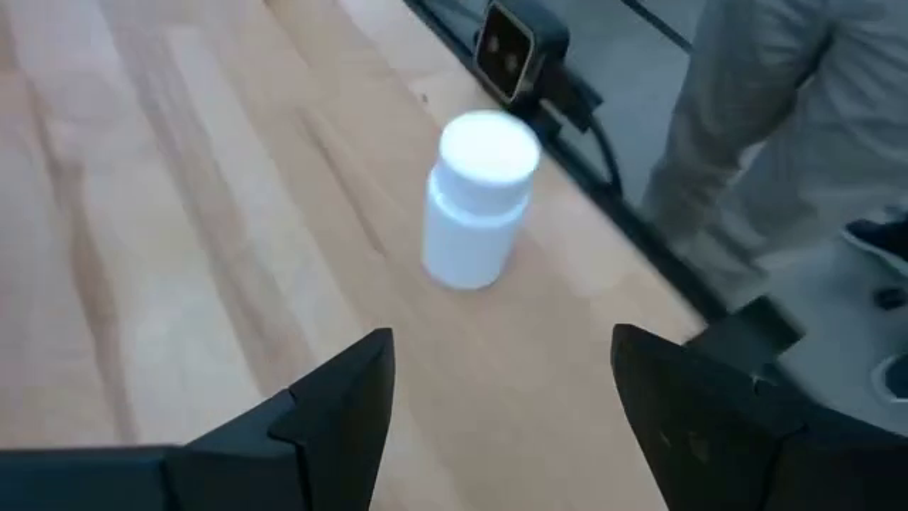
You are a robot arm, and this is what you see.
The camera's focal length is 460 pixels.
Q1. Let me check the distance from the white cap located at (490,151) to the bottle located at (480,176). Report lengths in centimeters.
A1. approx 1.3 cm

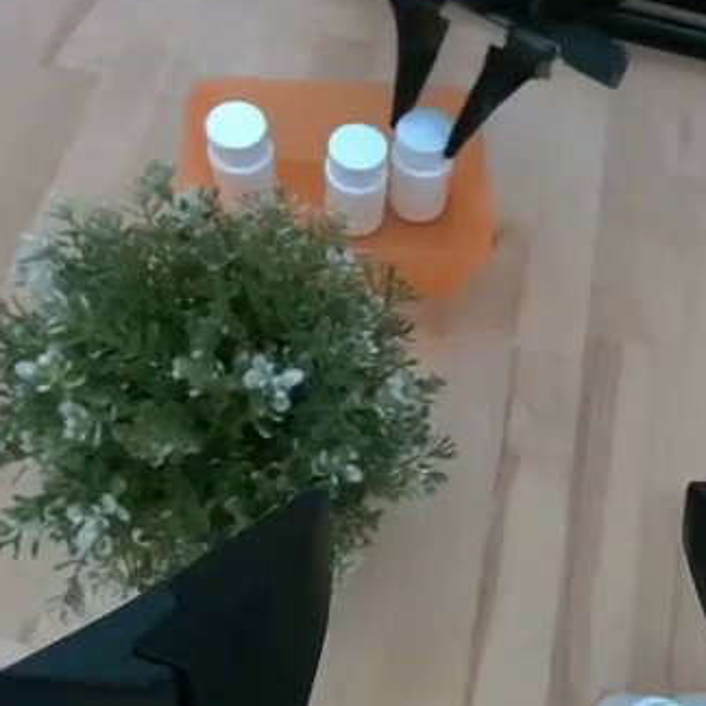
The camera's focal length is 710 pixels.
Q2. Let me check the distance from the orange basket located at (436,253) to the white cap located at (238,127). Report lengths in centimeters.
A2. approx 14.1 cm

